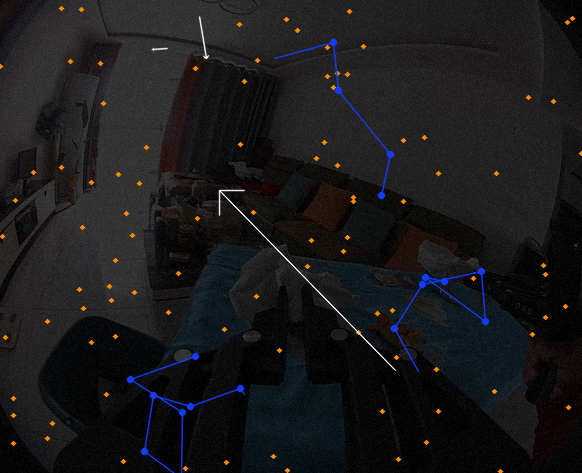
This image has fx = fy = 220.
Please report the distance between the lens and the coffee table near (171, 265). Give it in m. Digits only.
0.86
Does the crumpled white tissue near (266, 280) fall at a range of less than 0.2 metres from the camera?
Yes
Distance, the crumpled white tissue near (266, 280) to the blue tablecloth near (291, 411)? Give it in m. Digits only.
0.17
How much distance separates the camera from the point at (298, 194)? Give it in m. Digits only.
2.37
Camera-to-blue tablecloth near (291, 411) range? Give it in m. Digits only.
0.18
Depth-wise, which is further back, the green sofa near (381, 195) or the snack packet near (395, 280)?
green sofa
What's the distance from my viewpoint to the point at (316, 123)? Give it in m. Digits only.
2.87
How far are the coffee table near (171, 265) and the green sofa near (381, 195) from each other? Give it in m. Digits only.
1.76
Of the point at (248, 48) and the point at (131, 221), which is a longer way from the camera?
point at (248, 48)
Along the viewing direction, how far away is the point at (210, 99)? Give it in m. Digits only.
2.95
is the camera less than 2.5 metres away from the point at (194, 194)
Yes
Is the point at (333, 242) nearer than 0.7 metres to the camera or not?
No
